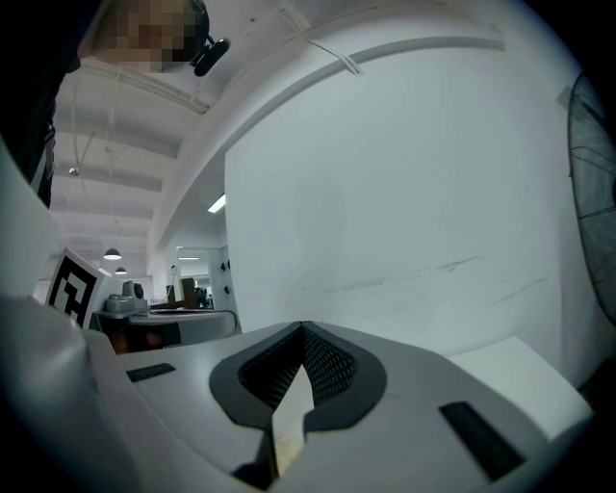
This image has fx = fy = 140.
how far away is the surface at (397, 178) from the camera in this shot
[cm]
39.8 centimetres.
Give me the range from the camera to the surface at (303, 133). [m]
0.576 metres.
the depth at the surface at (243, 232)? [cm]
75.9 centimetres.
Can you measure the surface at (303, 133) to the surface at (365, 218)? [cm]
49.8 centimetres.
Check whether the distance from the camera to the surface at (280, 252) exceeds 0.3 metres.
Yes.
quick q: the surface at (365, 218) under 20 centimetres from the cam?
No.
